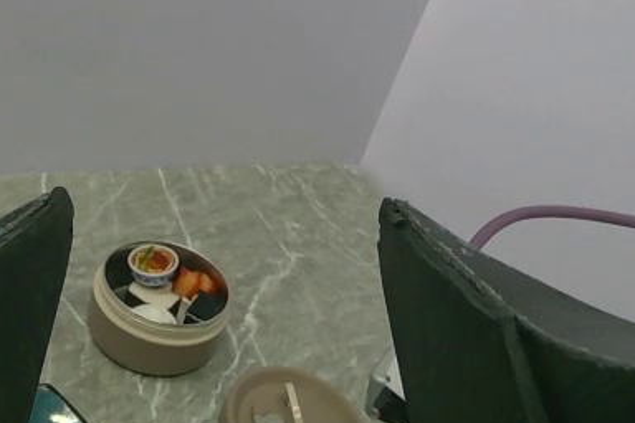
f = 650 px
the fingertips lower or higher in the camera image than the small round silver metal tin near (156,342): higher
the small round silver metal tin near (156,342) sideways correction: 6.6 cm to the left
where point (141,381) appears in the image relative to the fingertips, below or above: below
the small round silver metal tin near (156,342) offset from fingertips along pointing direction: 10.6 cm
